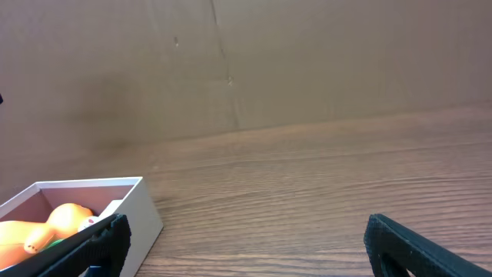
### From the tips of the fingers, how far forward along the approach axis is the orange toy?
~160 millimeters

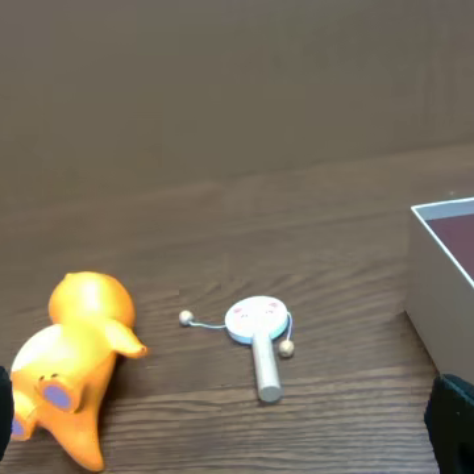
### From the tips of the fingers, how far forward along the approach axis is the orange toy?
~113 millimeters

